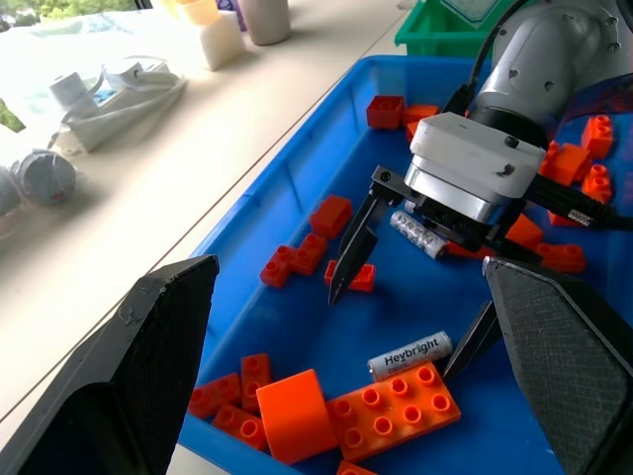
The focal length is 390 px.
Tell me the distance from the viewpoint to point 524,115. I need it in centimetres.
18.6 centimetres

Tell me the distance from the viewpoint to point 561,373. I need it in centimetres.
6.9 centimetres

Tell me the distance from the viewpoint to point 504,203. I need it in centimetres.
16.2 centimetres

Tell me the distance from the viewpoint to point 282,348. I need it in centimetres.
23.4 centimetres

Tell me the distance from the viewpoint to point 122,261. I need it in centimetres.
32.5 centimetres

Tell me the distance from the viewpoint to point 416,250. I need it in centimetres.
26.8 centimetres

